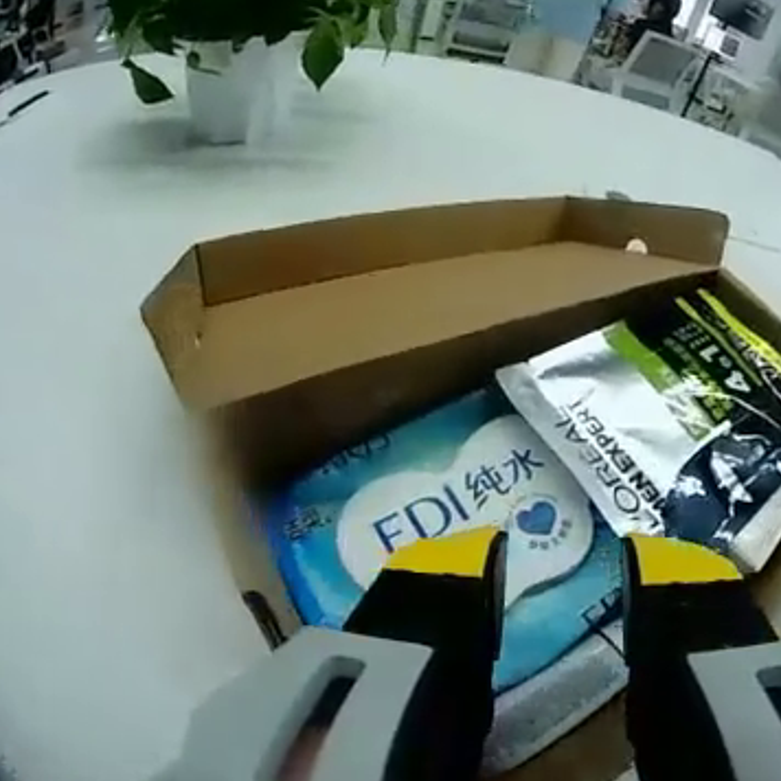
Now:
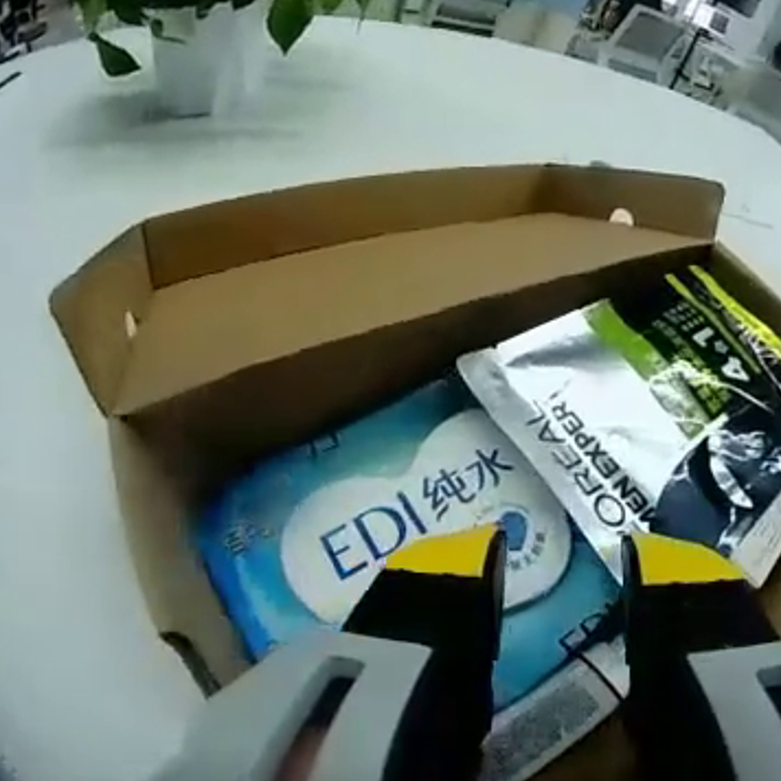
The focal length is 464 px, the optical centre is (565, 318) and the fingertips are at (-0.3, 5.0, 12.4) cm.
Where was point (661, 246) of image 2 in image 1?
[673, 272]
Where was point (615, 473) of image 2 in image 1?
[631, 469]
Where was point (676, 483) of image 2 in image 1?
[684, 479]
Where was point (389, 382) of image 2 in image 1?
[436, 390]
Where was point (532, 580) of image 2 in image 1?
[558, 559]
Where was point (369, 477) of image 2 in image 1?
[417, 472]
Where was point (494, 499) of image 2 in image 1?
[527, 490]
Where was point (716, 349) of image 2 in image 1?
[721, 364]
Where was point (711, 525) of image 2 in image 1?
[715, 515]
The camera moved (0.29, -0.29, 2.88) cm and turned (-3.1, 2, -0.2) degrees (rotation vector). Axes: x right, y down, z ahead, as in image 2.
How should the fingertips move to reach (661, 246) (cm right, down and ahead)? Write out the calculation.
Same point in image 1: (673, 272)
Lens distortion: small
With the camera's turn undone = (673, 272) rotated by (3.1, -2, 0.2) degrees = (657, 247)
Parallax in x = 657 - 661 = -4 px, too small to triangulate
Depth: about 23.7 cm
Right of the camera: about 5.0 cm
Down from the camera: about -3.8 cm
From the fingertips = (right, down, depth) - fingertips = (5.0, -3.8, 23.7) - (-0.3, 5.0, 12.4) = (5.3, -8.8, 11.3) cm
Between the fingers? no
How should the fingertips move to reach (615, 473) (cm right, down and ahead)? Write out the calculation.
Same point in image 1: (631, 469)
Lens distortion: small
With the camera's turn undone = (631, 469) rotated by (3.1, -2, 0.2) degrees = (613, 441)
Parallax in y = 441 - 473 = -32 px
Pixels from centre = 441 - 318 = 123 px
Depth = (focal length * move down - pixels from centre * move ahead) / parallax = (464 * (-0.29) - 123 * 2.88) / (-32) = (-134.56 - 354.24) / (-32) = -488.8 / (-32) = 15.3 cm
Right of the camera: about 1.7 cm
Down from the camera: about 5.3 cm
From the fingertips = (right, down, depth) - fingertips = (1.7, 5.3, 15.3) - (-0.3, 5.0, 12.4) = (2.0, 0.3, 2.9) cm
Between the fingers? no
